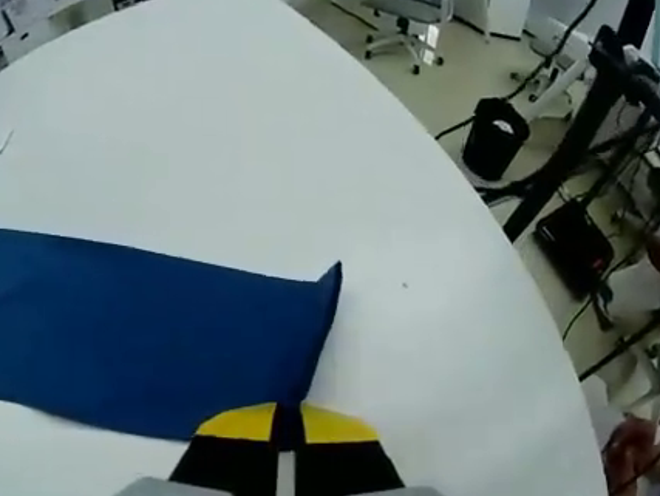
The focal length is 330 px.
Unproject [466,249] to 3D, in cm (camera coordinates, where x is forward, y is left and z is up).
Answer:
(20.7, -9.2, -0.1)

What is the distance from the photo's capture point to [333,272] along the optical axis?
0.603ft

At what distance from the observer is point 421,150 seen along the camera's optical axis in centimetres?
25.8

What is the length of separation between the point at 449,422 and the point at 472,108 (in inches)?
80.54

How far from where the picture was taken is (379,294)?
0.186 meters

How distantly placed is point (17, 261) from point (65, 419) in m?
0.128

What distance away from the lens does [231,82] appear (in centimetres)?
30.7

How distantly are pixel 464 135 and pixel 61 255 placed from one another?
5.987 ft

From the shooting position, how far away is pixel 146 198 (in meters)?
0.214

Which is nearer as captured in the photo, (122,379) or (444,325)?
(122,379)

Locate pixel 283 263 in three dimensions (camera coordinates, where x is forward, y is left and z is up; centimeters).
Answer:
(19.2, 2.7, -0.9)

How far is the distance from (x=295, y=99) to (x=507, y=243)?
0.737 ft

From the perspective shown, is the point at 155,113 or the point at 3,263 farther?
the point at 155,113

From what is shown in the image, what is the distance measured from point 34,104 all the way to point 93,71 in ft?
0.365

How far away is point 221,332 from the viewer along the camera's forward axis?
6.12 inches

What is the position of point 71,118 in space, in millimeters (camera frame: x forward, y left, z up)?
(279, 304, 163)

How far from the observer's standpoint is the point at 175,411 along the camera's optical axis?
0.436 feet

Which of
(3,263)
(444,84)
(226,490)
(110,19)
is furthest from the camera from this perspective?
(444,84)

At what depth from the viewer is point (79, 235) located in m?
0.192

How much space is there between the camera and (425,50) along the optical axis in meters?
2.075

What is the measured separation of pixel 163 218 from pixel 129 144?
111 mm

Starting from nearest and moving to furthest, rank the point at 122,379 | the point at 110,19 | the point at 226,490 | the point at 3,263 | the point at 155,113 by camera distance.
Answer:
the point at 226,490, the point at 122,379, the point at 3,263, the point at 155,113, the point at 110,19

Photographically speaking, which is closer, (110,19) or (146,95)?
(146,95)
